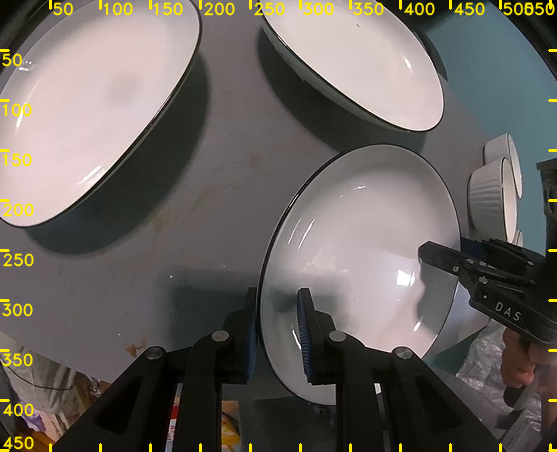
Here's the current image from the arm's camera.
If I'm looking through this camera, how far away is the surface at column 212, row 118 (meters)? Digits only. 0.113
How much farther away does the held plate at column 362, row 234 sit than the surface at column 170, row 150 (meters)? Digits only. 0.044
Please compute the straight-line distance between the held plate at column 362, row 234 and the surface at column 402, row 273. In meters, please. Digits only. 0.057
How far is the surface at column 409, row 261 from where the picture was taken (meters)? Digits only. 0.165
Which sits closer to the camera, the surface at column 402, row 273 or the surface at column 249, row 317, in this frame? surface at column 249, row 317
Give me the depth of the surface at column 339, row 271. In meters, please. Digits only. 0.146
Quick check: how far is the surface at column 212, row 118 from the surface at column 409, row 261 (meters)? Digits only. 0.184
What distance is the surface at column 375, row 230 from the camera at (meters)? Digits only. 0.155
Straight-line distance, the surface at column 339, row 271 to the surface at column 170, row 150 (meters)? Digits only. 0.131
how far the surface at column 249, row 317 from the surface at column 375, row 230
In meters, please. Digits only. 0.113
